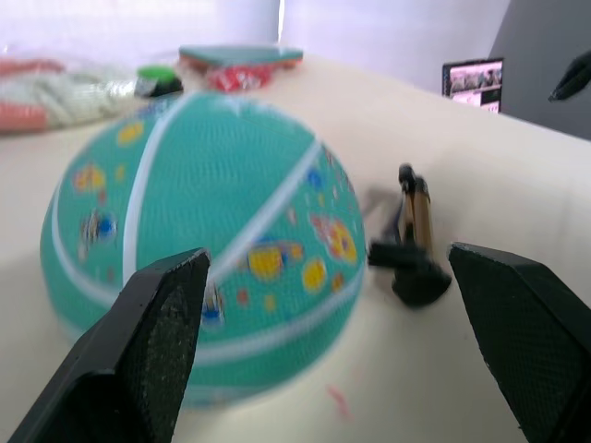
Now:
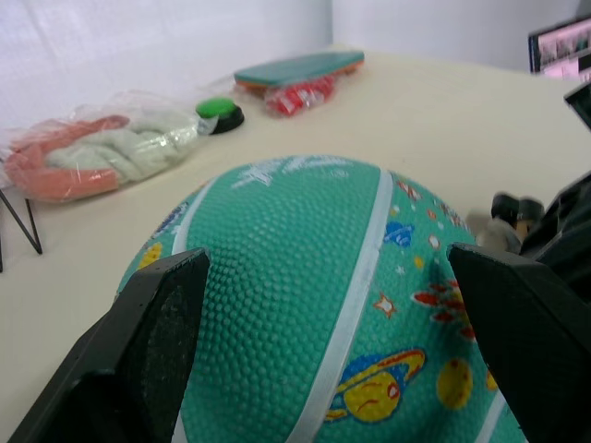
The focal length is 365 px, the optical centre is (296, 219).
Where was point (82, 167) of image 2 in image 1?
[11, 101]
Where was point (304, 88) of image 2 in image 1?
[243, 71]
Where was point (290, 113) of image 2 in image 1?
[226, 90]
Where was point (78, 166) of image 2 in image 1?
[7, 99]
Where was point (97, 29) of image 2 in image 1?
out of view
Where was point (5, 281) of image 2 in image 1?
out of view
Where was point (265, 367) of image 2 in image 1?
moved
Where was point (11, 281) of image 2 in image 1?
out of view
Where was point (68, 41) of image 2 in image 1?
out of view
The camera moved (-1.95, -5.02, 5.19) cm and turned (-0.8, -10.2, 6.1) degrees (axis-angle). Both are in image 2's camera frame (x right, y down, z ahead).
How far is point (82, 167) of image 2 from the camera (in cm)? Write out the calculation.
Same point in image 1: (11, 101)
Lens distortion: small
Without the rotation = (11, 101) rotated by (0.8, 10.2, -6.1) degrees = (93, 133)
Parallax in y = 133 - 167 = -34 px
Pixels from centre = 133 - 219 = -86 px
Depth = (focal length × move down - pixels from centre × move ahead) / parallax = (365 × (-5.02) - (-86) × 5.19) / (-34) = (-1832.3 - (-446.34)) / (-34) = -1385.96 / (-34) = 40.8 cm
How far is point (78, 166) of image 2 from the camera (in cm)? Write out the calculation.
Same point in image 1: (7, 99)
Lens distortion: small
Without the rotation = (7, 99) rotated by (0.8, 10.2, -6.1) degrees = (90, 132)
Parallax in y = 132 - 166 = -34 px
Pixels from centre = 132 - 219 = -87 px
Depth = (focal length × move down - pixels from centre × move ahead) / parallax = (365 × (-5.02) - (-87) × 5.19) / (-34) = (-1832.3 - (-451.53)) / (-34) = -1380.77 / (-34) = 40.6 cm
